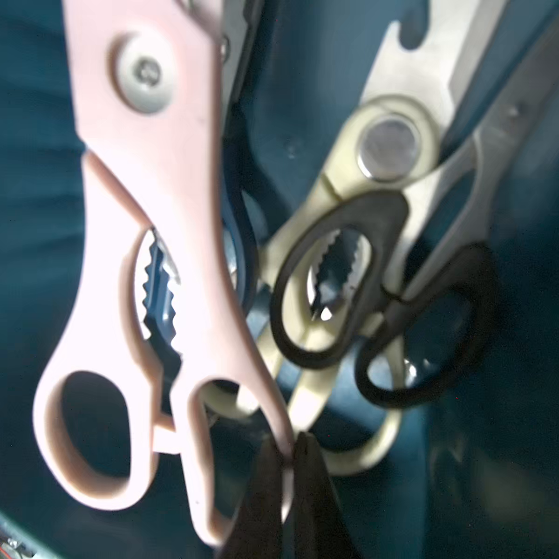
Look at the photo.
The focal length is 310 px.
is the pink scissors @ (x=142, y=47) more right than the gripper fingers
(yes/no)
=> No
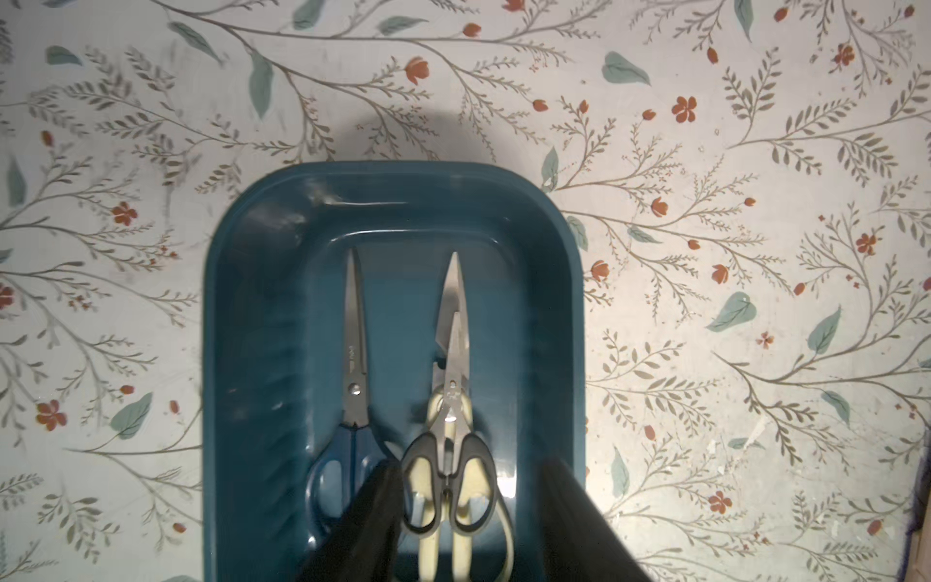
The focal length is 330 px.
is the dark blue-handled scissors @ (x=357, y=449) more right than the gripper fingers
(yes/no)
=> No
